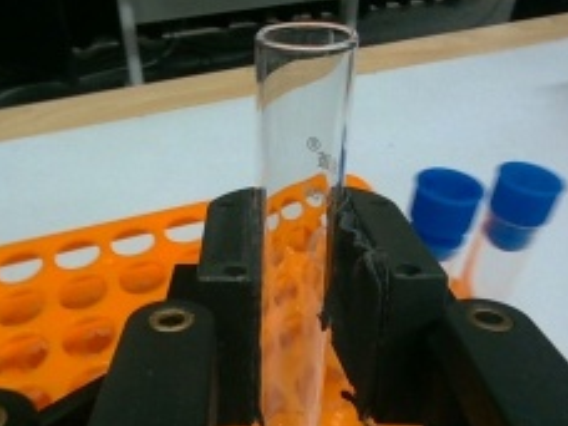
For this image, determine the depth of the surface at [195, 183]. -> About 33.5cm.
Note to self: check how much farther the surface at [514, 143] is from the camera than the surface at [305, 95]. -> 30.4cm more distance.
Are the camera and the surface at [71, 350] separated by more than 10cm? -> yes
Can you tell how far the surface at [158, 26] is from the camera? -> Its depth is about 209.5cm.
